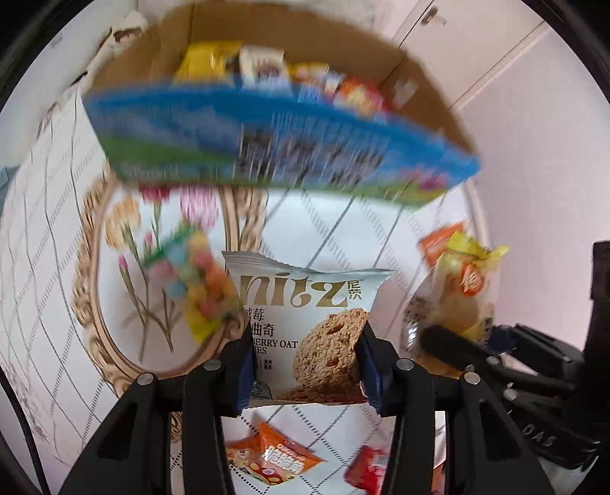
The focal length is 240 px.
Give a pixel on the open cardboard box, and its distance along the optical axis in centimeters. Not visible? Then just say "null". (275,152), 16.2 cm
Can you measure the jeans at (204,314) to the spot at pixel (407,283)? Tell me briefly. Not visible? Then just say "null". null
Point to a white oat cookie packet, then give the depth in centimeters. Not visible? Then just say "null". (305,324), 9.2 cm
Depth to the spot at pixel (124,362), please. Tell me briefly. The distance from the camera to the spot at pixel (124,362) is 17.8 cm.
